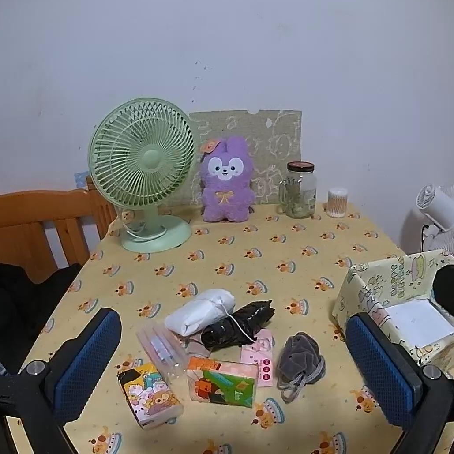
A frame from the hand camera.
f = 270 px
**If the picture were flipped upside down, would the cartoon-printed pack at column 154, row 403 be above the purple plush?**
Yes

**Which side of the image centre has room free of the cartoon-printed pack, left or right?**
Right

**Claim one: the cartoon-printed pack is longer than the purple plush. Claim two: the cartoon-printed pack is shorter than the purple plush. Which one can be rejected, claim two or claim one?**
Claim one

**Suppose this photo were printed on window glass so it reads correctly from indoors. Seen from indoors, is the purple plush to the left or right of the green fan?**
Right

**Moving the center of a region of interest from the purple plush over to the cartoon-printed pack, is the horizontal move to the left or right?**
Left

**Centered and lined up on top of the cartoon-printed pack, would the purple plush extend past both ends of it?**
Yes

